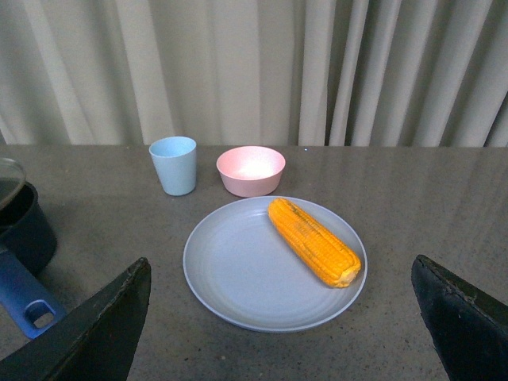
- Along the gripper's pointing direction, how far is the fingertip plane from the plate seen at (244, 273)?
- ~21.7 cm
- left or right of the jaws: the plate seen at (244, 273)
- Left
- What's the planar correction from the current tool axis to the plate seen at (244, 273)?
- 2.1 cm left and 21.4 cm down
